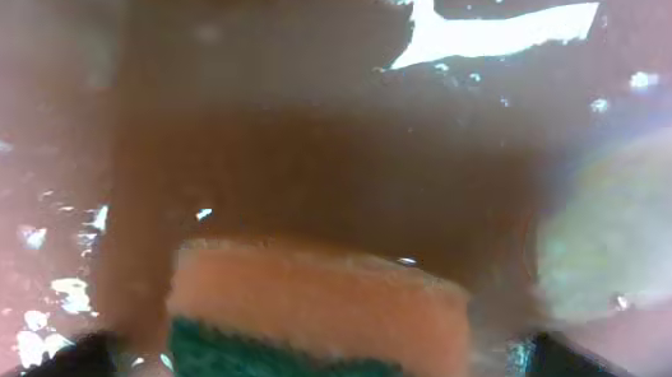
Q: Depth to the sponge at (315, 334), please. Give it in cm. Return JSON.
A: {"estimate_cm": 7}
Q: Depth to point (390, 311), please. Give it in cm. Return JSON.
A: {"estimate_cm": 7}
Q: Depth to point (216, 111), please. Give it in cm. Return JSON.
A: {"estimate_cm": 6}
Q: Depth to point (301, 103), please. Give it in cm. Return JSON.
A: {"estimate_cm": 6}
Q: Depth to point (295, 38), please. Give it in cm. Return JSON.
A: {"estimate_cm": 6}
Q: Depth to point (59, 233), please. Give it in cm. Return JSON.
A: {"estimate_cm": 7}
